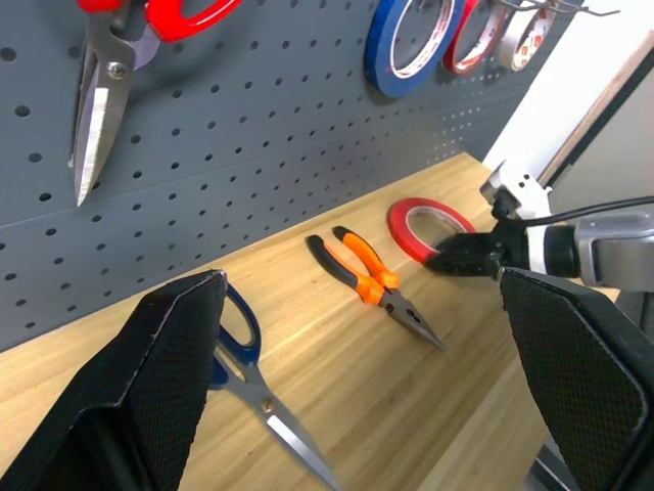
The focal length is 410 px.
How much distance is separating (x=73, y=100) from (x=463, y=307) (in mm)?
351

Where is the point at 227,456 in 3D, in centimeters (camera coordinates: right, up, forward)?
(-6.1, -12.9, 24.6)

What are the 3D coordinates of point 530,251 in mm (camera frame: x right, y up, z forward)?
(178, -3, 347)

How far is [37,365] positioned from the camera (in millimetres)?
256

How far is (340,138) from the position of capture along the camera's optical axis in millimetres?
360

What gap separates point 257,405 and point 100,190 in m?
0.165

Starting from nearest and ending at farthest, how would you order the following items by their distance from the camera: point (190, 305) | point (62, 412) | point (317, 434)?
point (62, 412), point (190, 305), point (317, 434)

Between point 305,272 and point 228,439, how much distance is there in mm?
160

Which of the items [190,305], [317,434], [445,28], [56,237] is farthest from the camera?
[445,28]

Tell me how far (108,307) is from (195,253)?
75 millimetres

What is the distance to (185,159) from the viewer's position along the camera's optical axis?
9.96 inches

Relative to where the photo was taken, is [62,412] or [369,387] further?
[369,387]

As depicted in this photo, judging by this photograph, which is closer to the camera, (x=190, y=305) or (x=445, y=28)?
(x=190, y=305)

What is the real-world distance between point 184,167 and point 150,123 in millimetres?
42

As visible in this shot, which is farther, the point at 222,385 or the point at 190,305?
the point at 222,385

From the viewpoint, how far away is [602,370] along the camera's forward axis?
6.5 centimetres

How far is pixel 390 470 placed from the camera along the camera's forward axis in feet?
0.871

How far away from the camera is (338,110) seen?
328mm

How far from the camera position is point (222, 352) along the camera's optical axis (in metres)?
0.293

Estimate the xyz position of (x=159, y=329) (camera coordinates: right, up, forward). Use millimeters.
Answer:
(-29, -14, 70)

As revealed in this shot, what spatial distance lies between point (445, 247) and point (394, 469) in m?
0.229

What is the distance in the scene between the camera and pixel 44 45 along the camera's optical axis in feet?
0.527

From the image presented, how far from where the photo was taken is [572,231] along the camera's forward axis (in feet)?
1.112
